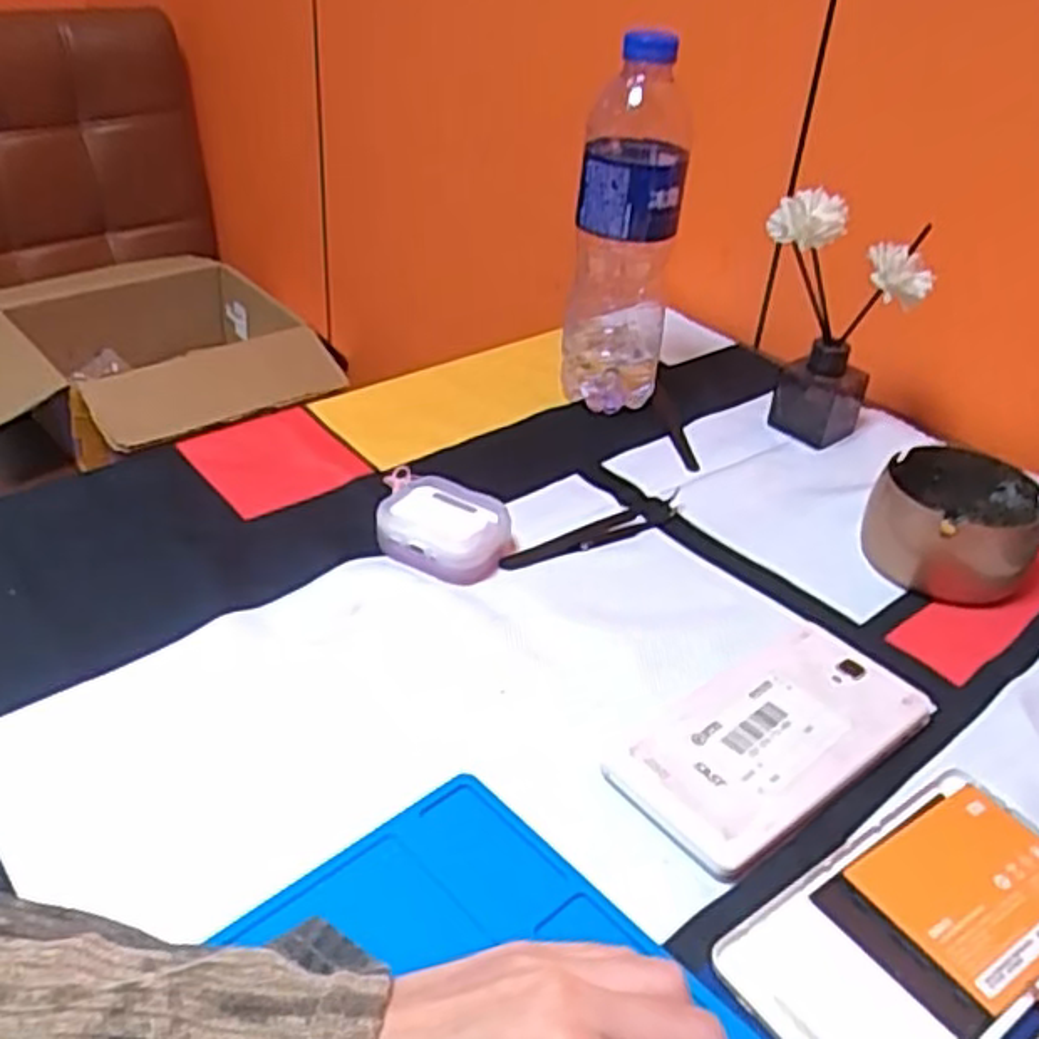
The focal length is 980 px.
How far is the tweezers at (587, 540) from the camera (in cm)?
53.7
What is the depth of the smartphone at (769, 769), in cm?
41.8
